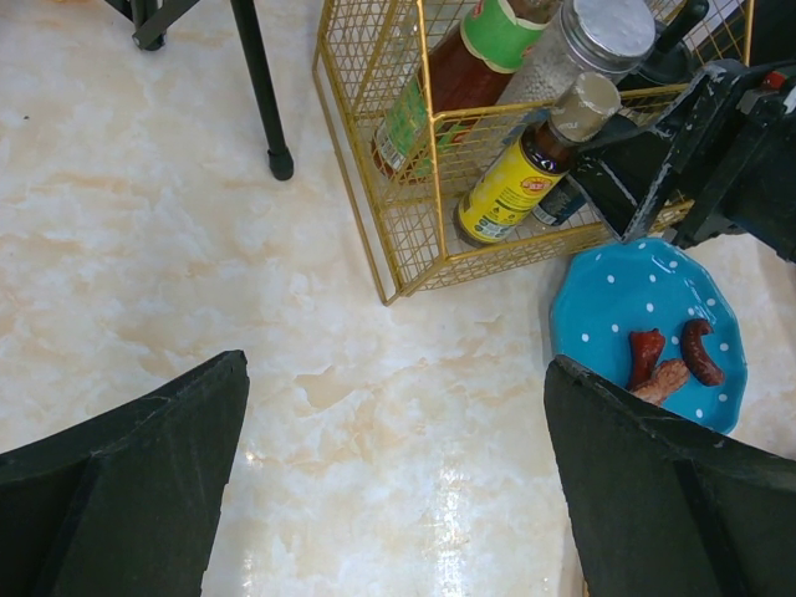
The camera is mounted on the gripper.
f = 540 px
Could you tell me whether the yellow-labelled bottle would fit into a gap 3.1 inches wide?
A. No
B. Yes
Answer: B
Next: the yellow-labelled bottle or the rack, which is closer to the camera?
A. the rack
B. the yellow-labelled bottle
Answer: B
